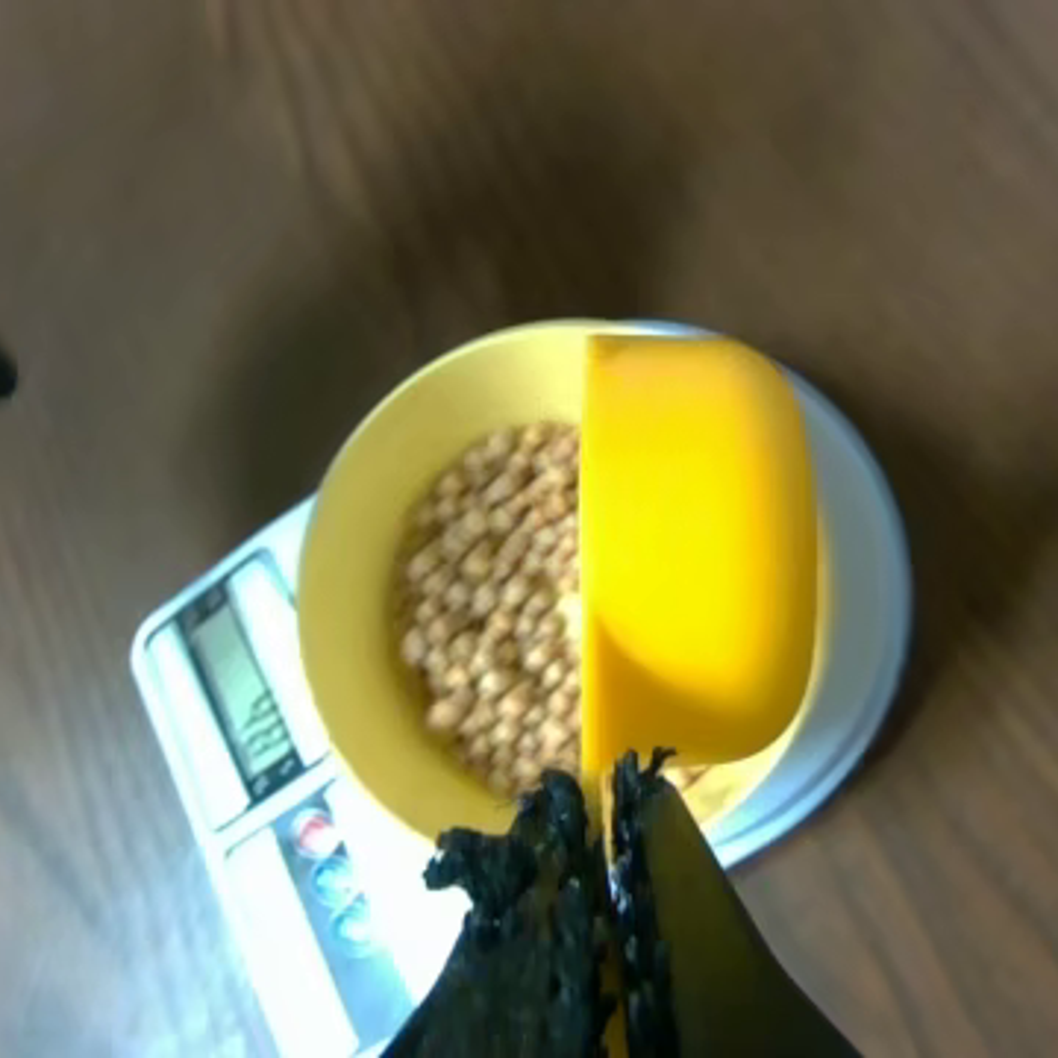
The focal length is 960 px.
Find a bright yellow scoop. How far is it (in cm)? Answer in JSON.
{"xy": [695, 456], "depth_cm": 12.3}
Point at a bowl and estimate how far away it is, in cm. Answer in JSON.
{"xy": [501, 383], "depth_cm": 22.3}
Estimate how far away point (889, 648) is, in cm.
23.5
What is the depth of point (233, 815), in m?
0.283
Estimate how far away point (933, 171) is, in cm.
29.0
